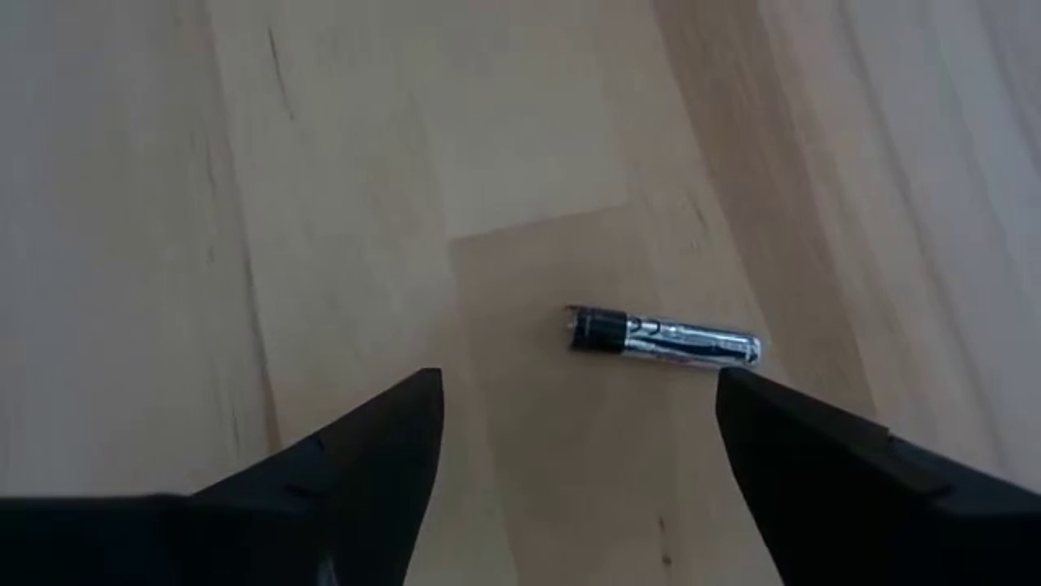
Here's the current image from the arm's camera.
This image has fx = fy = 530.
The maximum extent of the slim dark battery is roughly 4.6 centimeters.
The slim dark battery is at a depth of 12.2 centimeters.
